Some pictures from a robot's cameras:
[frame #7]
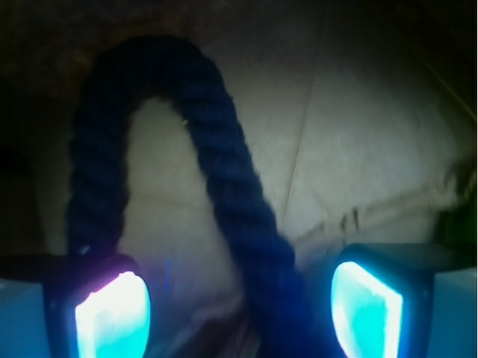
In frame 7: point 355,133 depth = 9.9 cm
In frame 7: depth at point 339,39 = 10.2 cm
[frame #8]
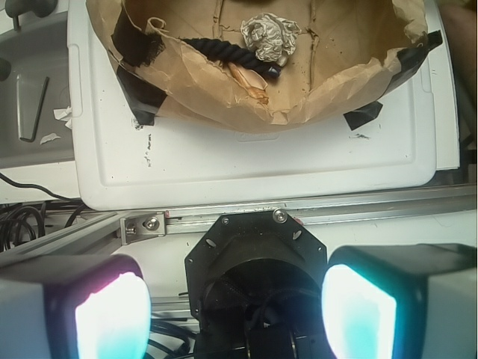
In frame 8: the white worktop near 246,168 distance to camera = 29.2 cm
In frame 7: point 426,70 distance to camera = 9.3 cm
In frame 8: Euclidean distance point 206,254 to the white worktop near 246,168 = 11.1 cm
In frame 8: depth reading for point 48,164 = 32.8 cm
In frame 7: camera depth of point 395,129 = 9.5 cm
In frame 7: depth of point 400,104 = 9.5 cm
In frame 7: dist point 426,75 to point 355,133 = 3.8 cm
